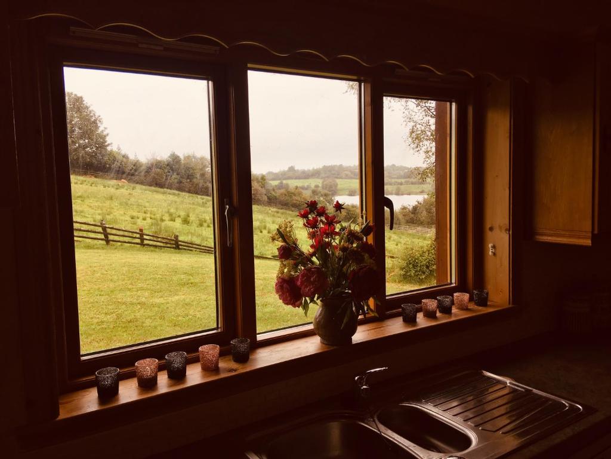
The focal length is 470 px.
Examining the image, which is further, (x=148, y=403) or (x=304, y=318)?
(x=304, y=318)

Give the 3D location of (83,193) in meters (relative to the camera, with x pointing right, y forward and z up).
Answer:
(-0.70, 1.50, 0.11)

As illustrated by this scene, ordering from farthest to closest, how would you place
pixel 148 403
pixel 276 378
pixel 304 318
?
pixel 304 318 > pixel 276 378 > pixel 148 403

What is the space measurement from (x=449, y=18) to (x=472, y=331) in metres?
1.34

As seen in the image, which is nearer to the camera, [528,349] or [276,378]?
[276,378]

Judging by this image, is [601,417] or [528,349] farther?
[528,349]

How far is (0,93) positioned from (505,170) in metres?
2.04

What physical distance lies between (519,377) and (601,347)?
600mm

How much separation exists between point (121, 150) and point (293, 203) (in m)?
0.68

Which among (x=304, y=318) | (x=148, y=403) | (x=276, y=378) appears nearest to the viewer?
(x=148, y=403)

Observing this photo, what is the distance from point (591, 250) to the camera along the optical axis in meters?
2.61

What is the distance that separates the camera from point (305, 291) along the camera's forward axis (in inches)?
64.0

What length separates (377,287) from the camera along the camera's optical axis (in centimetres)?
167

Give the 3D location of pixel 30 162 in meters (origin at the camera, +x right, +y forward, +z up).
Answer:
(-0.71, 1.22, 0.17)

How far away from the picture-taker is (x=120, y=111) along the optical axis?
1.55 metres

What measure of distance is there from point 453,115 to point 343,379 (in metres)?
1.42

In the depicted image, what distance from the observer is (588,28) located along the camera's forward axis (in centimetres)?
198

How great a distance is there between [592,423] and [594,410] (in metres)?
0.10

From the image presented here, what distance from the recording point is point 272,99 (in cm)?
182

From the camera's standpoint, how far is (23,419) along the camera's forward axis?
1.23 meters

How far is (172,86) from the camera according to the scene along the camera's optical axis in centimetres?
163

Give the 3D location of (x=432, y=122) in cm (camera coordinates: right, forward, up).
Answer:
(62, 231, 52)

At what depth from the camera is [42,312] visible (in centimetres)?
124
